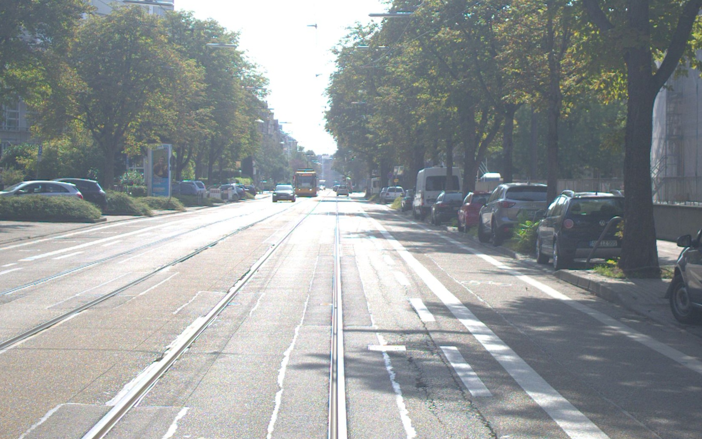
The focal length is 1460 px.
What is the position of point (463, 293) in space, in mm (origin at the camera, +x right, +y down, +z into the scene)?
(1639, 1065, 21298)

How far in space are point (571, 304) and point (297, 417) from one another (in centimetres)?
1135

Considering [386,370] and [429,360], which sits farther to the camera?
[429,360]

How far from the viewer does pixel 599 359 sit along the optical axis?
13.7 metres

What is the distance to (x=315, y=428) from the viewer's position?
30.0ft

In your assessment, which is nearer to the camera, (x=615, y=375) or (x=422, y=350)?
(x=615, y=375)

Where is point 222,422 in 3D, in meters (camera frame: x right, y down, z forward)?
(-0.83, 1.31, 9.48)

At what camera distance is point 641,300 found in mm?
20477

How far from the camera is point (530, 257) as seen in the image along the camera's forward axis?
32529mm

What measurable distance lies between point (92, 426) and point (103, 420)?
0.23 metres

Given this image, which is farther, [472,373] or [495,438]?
[472,373]

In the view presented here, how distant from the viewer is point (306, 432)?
9152 millimetres

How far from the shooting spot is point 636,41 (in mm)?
23280

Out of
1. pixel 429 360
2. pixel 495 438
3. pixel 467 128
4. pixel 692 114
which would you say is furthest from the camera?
pixel 692 114

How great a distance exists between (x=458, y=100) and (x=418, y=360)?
132 feet

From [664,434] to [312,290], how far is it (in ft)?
39.2

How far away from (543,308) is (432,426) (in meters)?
10.1

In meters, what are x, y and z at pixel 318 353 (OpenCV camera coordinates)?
(-0.30, 1.21, 13.26)

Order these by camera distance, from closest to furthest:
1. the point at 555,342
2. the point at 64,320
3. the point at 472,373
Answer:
1. the point at 472,373
2. the point at 555,342
3. the point at 64,320

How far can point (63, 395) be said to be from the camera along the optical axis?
10.4 metres

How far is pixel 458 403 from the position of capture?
10.4 metres

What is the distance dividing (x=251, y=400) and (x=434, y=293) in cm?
1078

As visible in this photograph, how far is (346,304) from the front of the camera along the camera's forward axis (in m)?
19.1
